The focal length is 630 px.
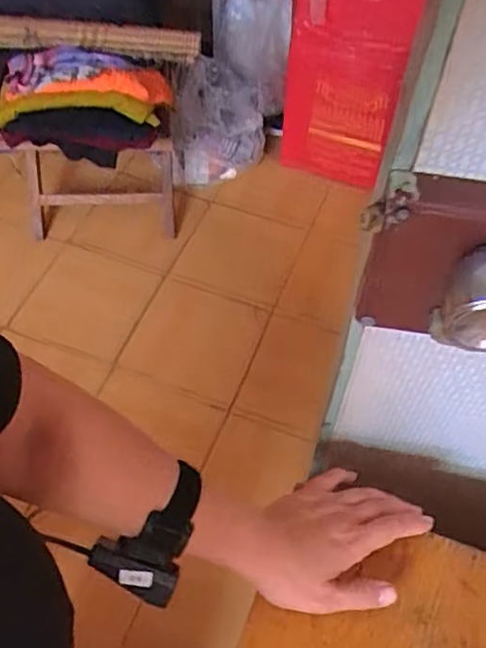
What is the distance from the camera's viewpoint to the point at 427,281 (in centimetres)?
36.9

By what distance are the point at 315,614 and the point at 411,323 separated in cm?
25.0

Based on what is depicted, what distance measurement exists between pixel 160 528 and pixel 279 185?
136.6 centimetres

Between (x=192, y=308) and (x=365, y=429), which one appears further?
(x=192, y=308)

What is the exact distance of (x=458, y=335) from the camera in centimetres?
32.3

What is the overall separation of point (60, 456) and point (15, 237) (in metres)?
1.471

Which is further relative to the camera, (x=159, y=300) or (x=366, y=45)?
(x=159, y=300)

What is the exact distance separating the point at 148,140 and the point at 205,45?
1.785ft

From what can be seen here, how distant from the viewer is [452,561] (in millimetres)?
527

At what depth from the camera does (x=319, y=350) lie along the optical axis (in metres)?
1.566

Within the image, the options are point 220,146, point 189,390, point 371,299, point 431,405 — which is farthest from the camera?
point 220,146

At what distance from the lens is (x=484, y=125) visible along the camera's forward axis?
1.019 feet

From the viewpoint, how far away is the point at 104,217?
162.1cm

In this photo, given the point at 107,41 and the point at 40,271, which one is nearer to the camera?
the point at 107,41

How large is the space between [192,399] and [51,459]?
1.089m

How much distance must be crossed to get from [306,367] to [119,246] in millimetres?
568

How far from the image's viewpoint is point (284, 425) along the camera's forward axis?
1444mm

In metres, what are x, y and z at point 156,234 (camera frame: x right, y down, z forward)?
(-0.224, -0.232, 1.637)

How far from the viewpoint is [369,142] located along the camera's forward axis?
1.613 m

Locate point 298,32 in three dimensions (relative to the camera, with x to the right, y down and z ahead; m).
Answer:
(0.122, -0.641, 1.374)

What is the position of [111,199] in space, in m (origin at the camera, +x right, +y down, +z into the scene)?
(-0.332, -0.316, 1.602)

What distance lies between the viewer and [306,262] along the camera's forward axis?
1.650m

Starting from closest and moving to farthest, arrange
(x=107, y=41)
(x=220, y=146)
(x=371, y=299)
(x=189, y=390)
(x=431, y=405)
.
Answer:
(x=371, y=299)
(x=431, y=405)
(x=107, y=41)
(x=189, y=390)
(x=220, y=146)
